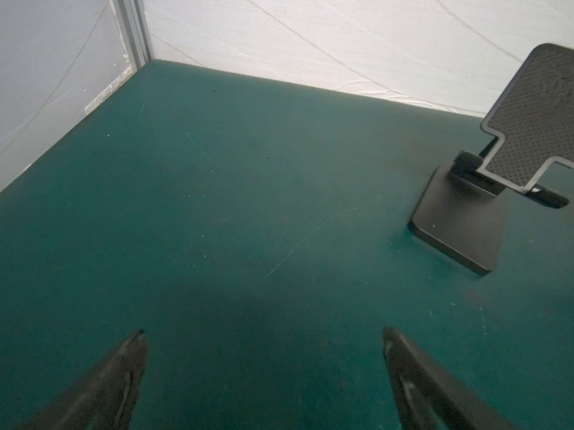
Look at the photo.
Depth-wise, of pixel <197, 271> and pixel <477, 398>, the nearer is pixel <477, 398>.
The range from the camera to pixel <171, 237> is 0.195 metres.
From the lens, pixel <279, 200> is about 0.237 metres away.
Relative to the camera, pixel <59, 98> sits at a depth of 0.267 metres.
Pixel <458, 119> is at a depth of 0.379 metres.
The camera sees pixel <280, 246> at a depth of 0.206 metres.
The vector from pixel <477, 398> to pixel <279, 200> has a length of 0.187 metres.
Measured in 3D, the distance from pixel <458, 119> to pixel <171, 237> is 0.422 metres.
